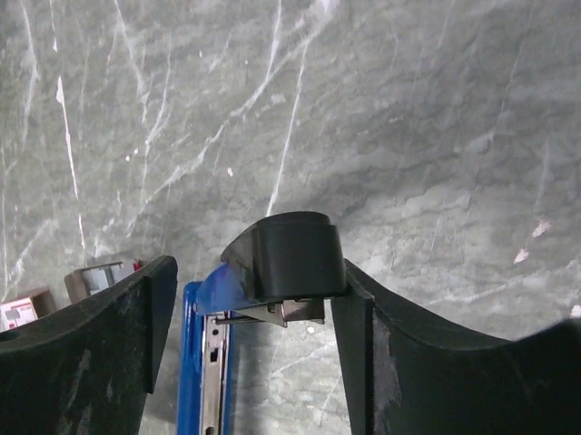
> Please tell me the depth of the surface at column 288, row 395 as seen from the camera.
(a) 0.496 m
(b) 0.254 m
b
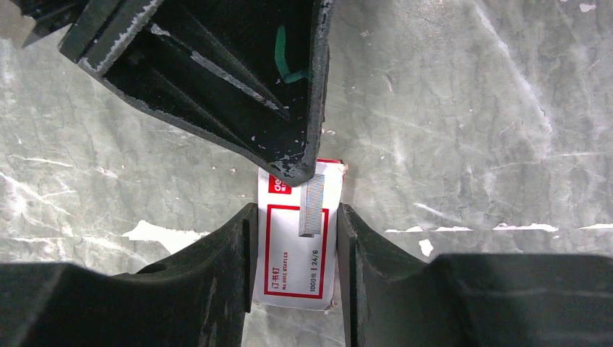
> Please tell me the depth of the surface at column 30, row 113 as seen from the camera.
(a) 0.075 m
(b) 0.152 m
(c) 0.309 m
b
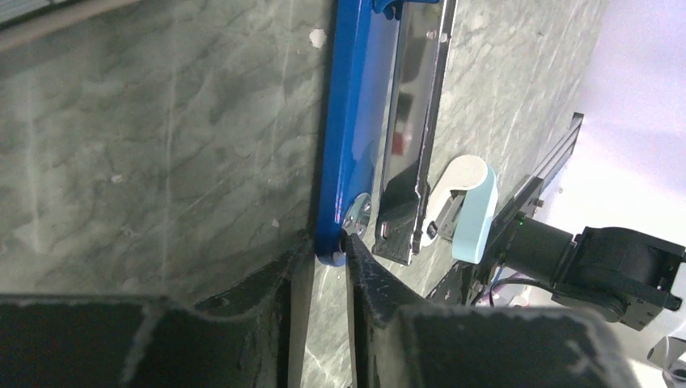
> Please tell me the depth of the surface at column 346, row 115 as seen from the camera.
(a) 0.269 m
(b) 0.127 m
b
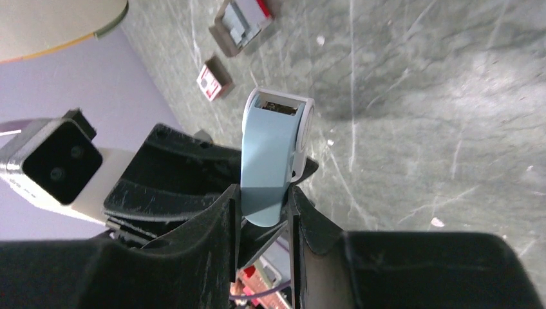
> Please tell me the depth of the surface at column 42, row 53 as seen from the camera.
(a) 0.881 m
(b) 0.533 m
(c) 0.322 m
c
